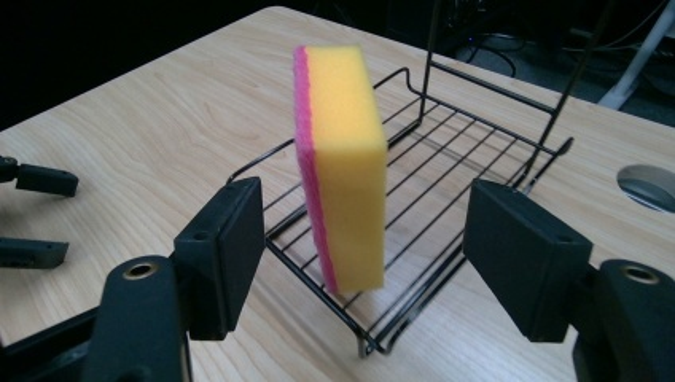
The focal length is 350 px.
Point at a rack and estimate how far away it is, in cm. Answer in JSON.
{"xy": [451, 147], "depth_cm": 31.1}
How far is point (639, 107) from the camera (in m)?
1.367
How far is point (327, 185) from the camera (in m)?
0.120
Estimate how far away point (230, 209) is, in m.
0.081
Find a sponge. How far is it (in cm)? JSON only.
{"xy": [341, 140], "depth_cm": 11.0}
